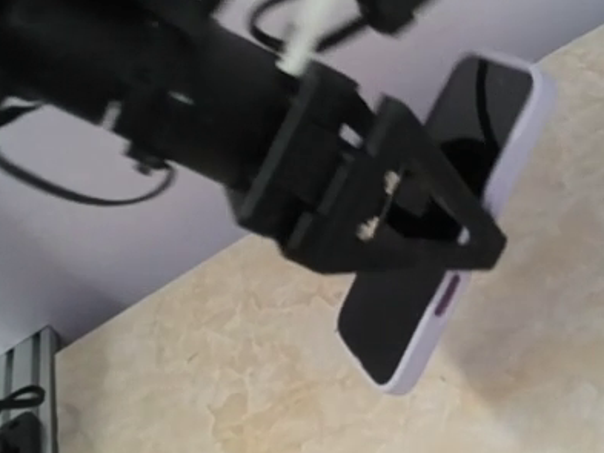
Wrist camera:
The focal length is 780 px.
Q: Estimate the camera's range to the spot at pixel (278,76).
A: 294 millimeters
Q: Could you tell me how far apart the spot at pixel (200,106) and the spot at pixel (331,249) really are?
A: 70 millimeters
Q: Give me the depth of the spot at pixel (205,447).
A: 468 millimeters
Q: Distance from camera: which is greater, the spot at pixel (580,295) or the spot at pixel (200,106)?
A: the spot at pixel (580,295)
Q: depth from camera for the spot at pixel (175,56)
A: 277 millimeters
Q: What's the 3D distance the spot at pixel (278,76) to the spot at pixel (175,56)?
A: 40 millimeters
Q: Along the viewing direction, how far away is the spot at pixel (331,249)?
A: 271 millimeters
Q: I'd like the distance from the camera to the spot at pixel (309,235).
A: 269 millimeters
